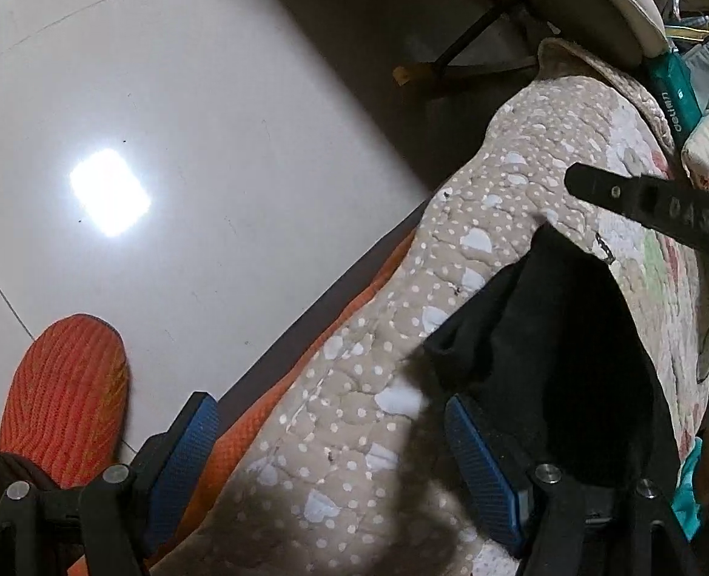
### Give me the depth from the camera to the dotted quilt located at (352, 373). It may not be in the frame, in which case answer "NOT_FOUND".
It's roughly 6 inches from the lens.

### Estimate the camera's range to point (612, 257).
Point (612, 257) sits about 8 inches away.

